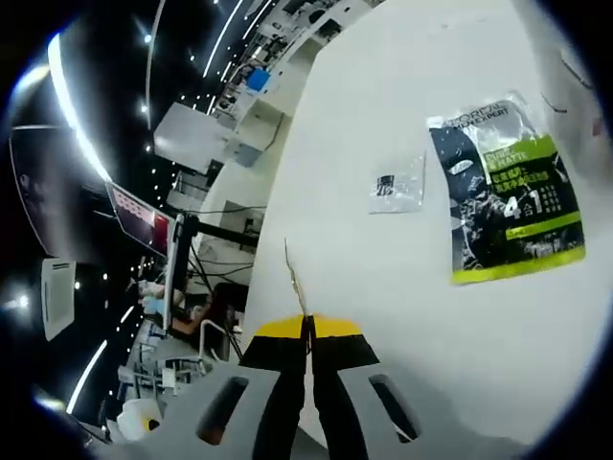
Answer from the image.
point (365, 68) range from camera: 30.8 cm.
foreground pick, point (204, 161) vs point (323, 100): Point (323, 100).
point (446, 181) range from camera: 14.0 cm.
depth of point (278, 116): 344.0 cm.
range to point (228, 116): 322.0 cm.
